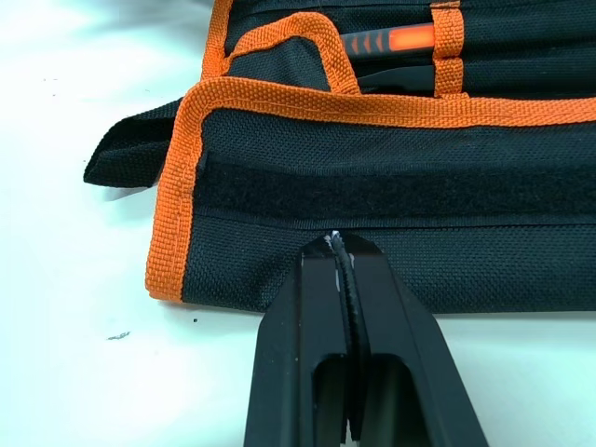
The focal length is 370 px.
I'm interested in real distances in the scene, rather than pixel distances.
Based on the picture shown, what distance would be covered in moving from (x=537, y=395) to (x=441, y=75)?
103 millimetres

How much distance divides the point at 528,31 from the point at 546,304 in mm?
95

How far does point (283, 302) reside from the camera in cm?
7.0

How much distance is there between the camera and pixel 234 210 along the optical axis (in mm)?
104

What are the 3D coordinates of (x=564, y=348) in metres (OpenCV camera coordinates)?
(0.066, 0.032, 0.091)

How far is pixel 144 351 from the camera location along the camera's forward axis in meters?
0.10

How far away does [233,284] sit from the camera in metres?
0.10

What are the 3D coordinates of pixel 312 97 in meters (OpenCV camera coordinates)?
(0.004, -0.037, 0.112)

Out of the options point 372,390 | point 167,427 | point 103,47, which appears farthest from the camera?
point 103,47

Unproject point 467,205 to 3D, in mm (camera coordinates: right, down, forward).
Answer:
(47, -4, 102)

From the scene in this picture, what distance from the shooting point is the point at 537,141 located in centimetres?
11.0

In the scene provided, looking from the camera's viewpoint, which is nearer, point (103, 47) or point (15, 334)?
point (15, 334)

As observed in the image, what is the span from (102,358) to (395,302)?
7.7 cm

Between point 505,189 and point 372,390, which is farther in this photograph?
point 505,189

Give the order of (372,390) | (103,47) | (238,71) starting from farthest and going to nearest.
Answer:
1. (103,47)
2. (238,71)
3. (372,390)

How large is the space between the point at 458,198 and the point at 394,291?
0.05m

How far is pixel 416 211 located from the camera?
0.10 meters

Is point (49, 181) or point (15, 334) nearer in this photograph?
point (15, 334)

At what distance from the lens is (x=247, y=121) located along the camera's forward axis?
0.11 meters

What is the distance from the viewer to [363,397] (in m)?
0.06

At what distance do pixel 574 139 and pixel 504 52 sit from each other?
4.2 cm

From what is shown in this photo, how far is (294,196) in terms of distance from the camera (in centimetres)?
10.9

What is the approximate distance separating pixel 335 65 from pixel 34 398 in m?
0.13
